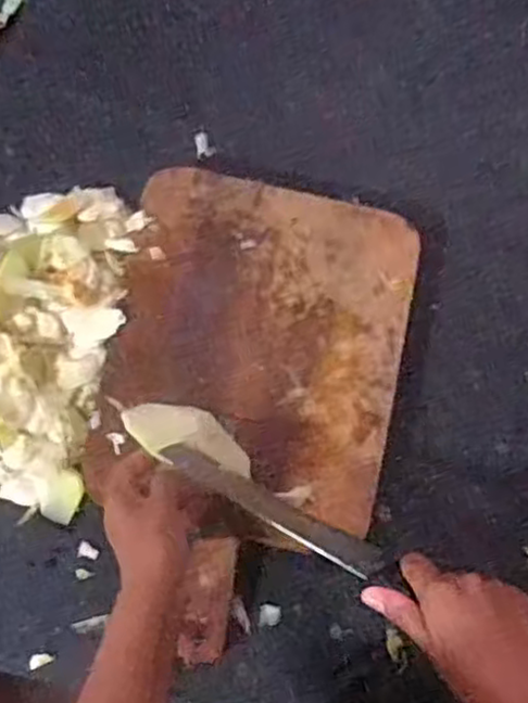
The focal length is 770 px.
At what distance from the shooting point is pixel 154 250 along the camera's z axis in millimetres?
665

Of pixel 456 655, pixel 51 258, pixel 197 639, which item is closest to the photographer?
pixel 456 655

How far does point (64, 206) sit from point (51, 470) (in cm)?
23.0

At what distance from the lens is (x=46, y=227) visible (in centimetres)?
67.5

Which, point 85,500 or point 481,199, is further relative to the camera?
point 481,199

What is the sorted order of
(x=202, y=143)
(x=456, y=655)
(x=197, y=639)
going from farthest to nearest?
(x=202, y=143) > (x=197, y=639) > (x=456, y=655)

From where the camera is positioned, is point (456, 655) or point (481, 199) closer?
point (456, 655)

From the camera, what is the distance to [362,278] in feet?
2.214

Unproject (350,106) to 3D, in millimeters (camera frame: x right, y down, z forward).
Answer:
(78, -223, 785)

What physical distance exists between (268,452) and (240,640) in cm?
15.4

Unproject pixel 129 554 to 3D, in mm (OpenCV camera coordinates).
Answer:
(-87, 132, 480)

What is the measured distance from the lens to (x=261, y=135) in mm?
775

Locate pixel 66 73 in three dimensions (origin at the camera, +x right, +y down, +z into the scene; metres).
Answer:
(-0.182, -0.247, 0.747)

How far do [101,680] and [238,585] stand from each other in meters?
0.207

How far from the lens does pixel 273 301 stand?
0.659 metres

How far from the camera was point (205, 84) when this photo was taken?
77.7 centimetres

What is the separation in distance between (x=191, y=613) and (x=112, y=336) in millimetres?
235

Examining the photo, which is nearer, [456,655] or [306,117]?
[456,655]

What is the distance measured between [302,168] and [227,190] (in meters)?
0.124

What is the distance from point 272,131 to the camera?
0.778 metres

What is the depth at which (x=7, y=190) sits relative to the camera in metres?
0.710

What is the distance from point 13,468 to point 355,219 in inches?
13.99

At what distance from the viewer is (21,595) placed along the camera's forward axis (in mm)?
594
